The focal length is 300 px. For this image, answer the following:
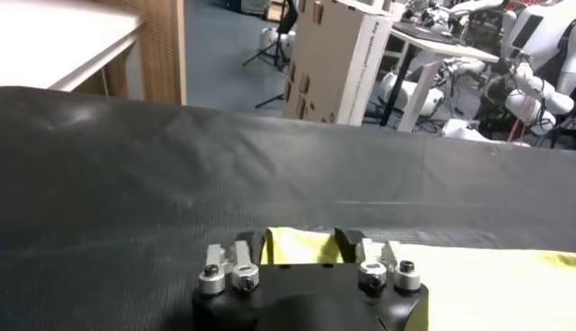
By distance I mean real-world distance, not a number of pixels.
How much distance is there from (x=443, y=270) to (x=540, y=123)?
2.111 m

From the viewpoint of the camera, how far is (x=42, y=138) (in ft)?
0.895

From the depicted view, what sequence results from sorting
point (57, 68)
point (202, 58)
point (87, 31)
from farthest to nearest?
point (202, 58) → point (87, 31) → point (57, 68)

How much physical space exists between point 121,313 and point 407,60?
2.331m

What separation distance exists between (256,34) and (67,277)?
466.7cm

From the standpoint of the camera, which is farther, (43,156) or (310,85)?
(310,85)

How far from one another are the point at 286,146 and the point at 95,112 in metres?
0.214

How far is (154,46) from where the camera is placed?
822 millimetres

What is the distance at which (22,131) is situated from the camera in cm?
27.6

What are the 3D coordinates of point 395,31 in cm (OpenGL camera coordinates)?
(48.5, 60.8, -133.0)

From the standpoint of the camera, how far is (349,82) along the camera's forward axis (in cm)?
102.9

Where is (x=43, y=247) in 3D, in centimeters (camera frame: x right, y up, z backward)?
(-15.7, -5.2, -18.7)

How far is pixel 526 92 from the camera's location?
1.461m

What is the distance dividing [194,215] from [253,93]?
241.0cm

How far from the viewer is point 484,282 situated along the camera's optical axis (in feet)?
0.738

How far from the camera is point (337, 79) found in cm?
109.1

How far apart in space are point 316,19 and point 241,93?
4.488 ft

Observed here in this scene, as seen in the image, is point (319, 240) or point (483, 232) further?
point (483, 232)

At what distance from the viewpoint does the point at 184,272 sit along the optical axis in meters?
0.192

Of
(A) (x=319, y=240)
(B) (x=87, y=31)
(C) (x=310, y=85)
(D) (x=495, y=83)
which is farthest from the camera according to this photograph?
(D) (x=495, y=83)

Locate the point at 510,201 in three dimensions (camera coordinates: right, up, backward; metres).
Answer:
(0.253, -0.040, -0.333)

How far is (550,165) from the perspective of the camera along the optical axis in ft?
1.418
